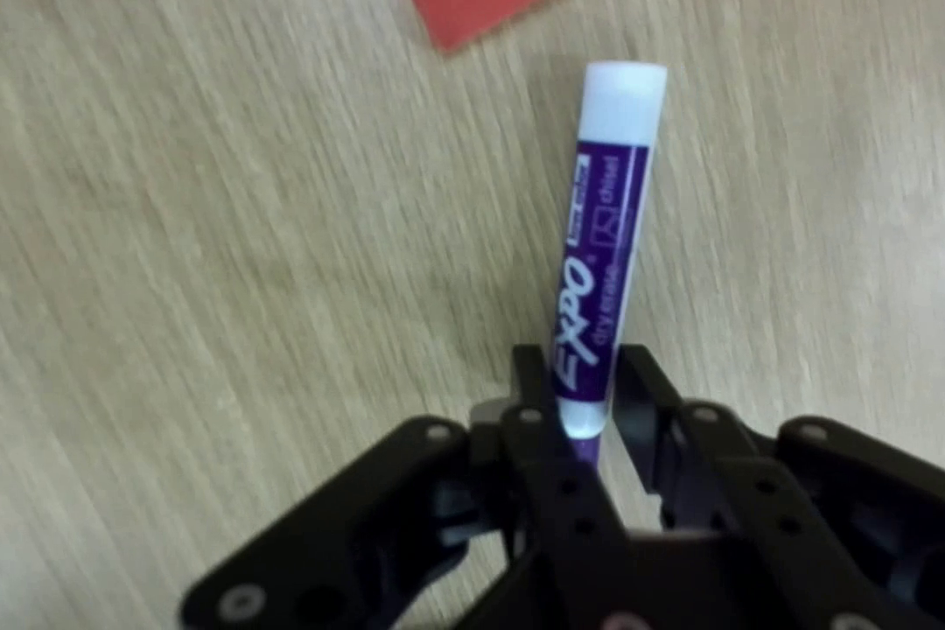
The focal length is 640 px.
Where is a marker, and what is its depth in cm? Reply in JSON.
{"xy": [626, 84], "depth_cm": 13.7}
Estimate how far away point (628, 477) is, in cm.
18.9
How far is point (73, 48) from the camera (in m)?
0.15
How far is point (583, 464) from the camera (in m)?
0.10
